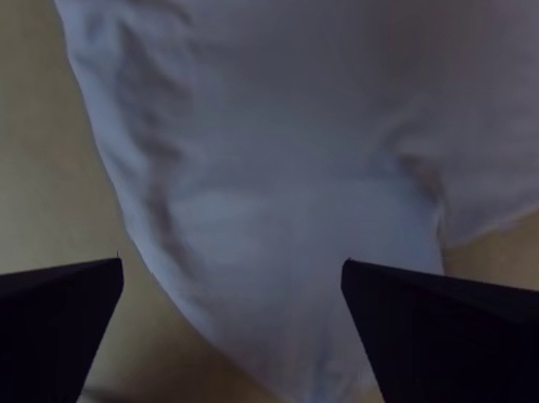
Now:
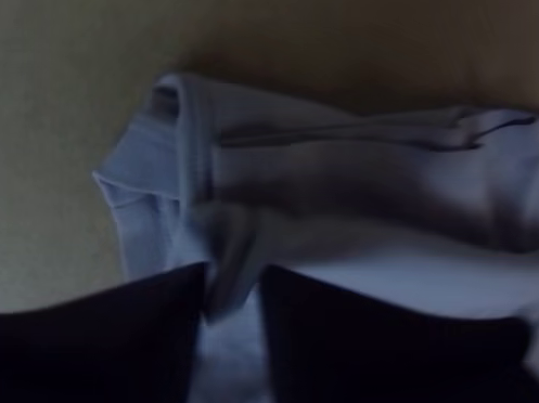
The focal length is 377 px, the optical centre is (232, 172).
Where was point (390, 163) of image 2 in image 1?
out of view
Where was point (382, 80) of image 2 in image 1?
out of view
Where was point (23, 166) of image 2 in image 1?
out of view
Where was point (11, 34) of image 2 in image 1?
out of view
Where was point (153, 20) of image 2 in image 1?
out of view
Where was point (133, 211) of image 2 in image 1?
out of view
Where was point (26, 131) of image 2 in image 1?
out of view
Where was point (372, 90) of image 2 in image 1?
out of view
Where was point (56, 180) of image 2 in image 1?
out of view
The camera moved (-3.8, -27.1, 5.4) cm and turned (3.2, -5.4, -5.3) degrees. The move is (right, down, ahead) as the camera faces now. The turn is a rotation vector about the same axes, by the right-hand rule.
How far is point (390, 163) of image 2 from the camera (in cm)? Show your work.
In image 1: out of view, so can't triangulate
Estimated depth ≈ 14.1 cm
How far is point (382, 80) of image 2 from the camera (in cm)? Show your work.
In image 1: out of view, so can't triangulate
Estimated depth ≈ 16.4 cm
